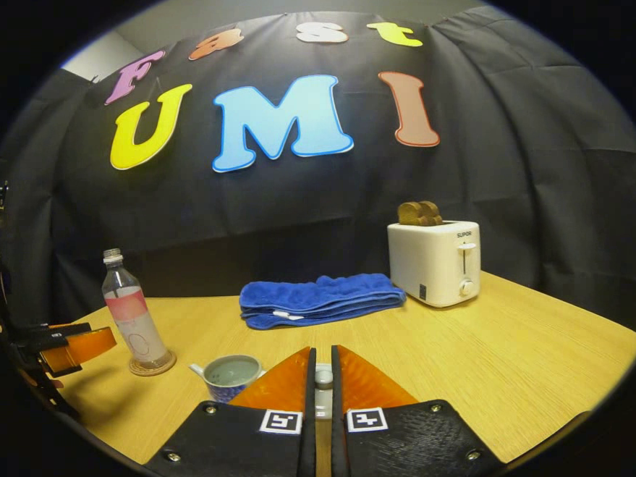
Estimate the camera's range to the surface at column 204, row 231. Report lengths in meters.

0.601

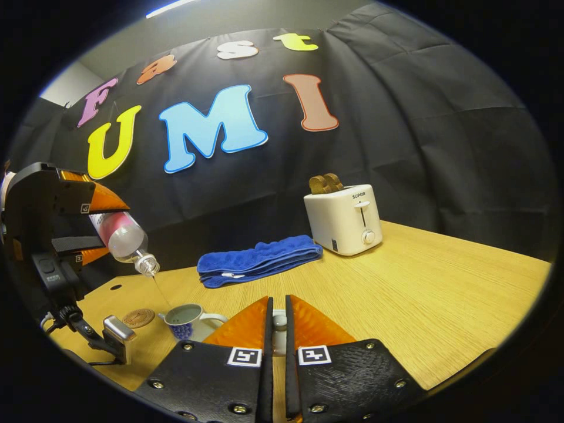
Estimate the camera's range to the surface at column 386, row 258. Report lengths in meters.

0.347

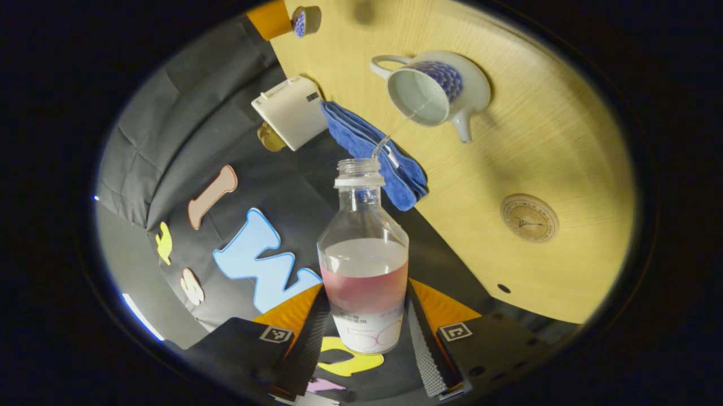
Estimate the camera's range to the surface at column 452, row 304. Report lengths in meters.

0.083

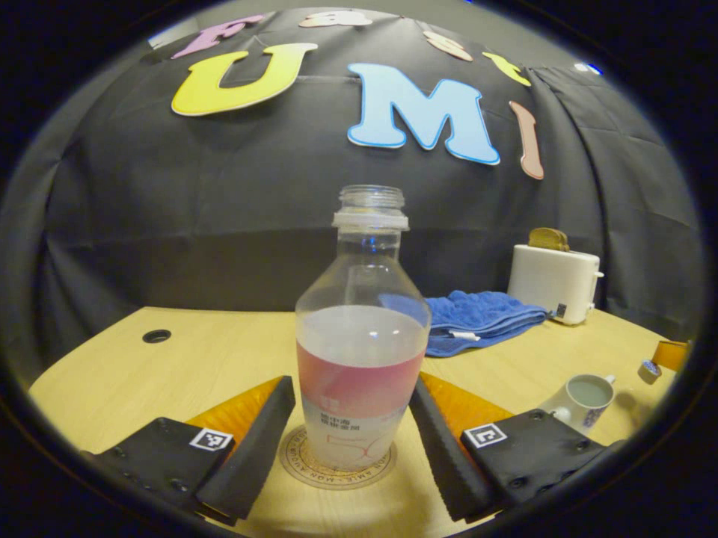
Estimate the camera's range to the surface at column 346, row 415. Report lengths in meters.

0.092

